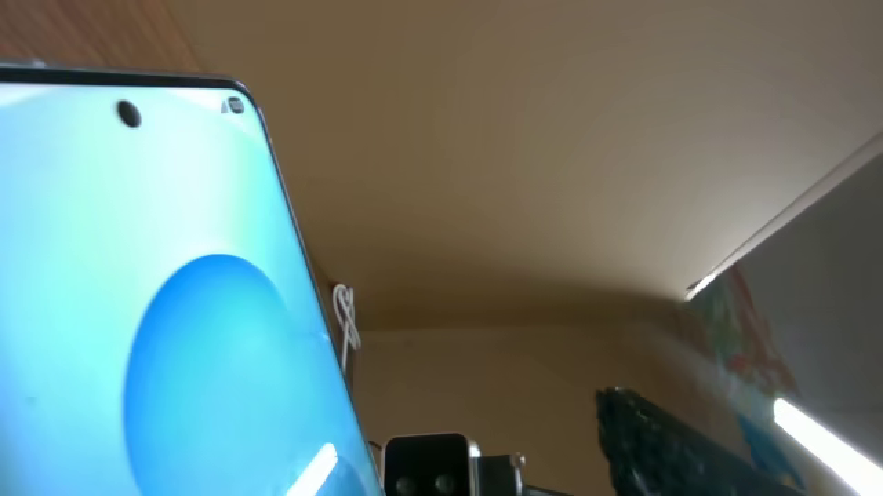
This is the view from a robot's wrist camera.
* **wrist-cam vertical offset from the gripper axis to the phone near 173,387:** 3.0 centimeters up
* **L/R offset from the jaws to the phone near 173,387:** 3.5 centimeters to the left
